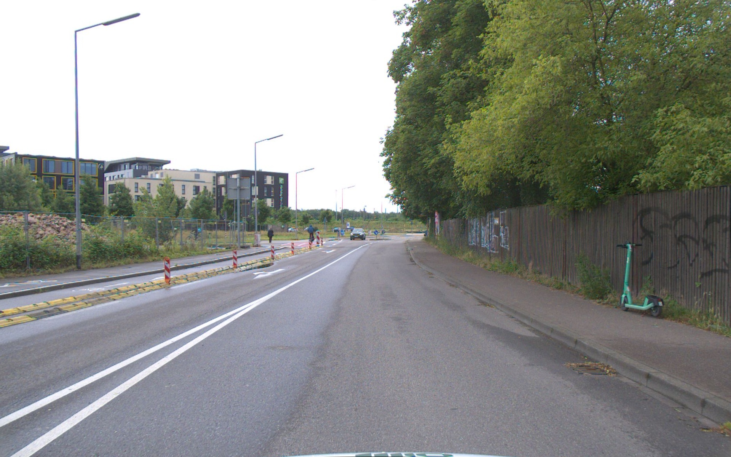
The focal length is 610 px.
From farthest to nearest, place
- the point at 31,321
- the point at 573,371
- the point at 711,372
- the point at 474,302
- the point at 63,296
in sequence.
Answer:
the point at 63,296, the point at 474,302, the point at 31,321, the point at 573,371, the point at 711,372

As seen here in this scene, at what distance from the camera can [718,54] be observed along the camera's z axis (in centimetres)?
997

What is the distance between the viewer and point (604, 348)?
25.6 ft

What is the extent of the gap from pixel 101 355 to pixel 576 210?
1125 centimetres

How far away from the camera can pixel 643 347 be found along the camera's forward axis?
25.7 ft

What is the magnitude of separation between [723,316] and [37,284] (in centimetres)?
1748

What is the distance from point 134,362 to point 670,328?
7388 millimetres

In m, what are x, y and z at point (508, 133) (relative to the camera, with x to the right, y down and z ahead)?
(2.43, -1.53, 10.91)

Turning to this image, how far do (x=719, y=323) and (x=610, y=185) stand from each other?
4.78 metres

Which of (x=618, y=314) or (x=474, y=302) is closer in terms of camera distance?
(x=618, y=314)

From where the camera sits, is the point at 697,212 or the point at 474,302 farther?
the point at 474,302

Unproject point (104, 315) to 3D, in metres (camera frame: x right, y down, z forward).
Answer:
(-4.99, 1.61, 11.48)

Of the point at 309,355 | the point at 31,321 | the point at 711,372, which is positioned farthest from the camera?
the point at 31,321

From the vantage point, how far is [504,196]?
28.1 meters

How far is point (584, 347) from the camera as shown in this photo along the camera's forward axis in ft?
27.1

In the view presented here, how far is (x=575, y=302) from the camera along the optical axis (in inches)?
480

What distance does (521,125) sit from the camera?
10646 millimetres

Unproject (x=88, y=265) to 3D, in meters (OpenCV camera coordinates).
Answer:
(-10.83, 1.48, 23.49)

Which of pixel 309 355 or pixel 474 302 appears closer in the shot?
pixel 309 355

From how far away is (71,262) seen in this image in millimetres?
22872

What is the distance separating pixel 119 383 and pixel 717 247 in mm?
8626

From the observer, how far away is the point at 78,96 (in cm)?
2245

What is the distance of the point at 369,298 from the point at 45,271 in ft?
42.5
